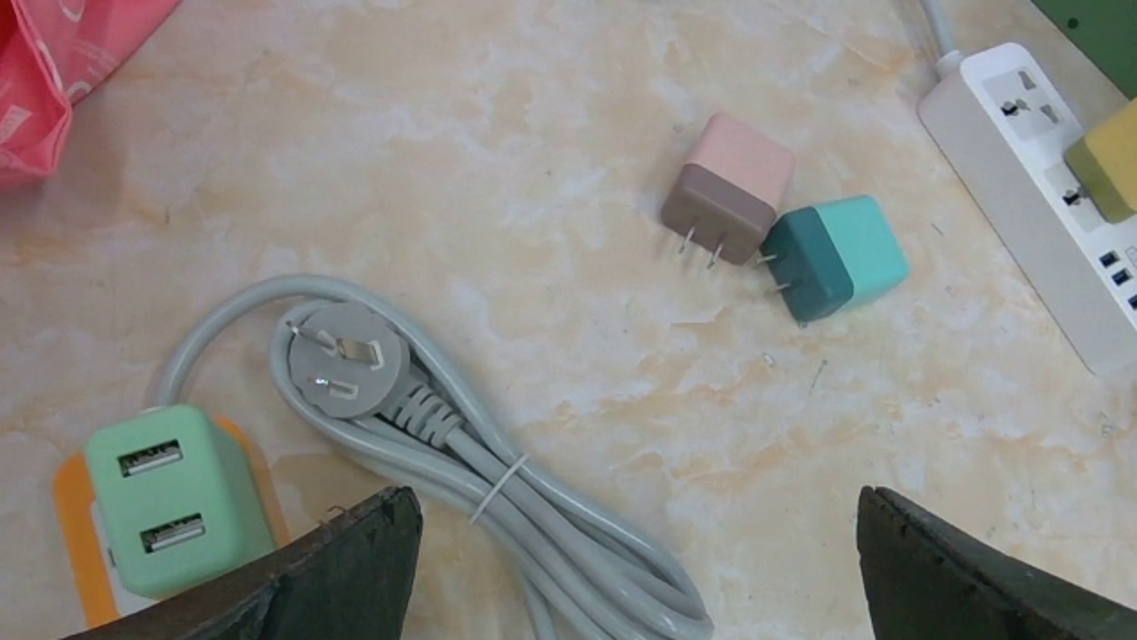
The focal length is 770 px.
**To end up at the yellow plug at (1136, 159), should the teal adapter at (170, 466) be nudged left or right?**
Right.

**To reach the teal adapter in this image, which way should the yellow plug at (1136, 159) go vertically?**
Down.

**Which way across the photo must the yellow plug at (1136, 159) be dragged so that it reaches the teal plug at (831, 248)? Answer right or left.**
Left.

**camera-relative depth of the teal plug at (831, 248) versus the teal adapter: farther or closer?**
Farther.

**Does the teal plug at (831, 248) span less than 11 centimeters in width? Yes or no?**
Yes.

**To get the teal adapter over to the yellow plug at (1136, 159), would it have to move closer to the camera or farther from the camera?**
Farther.

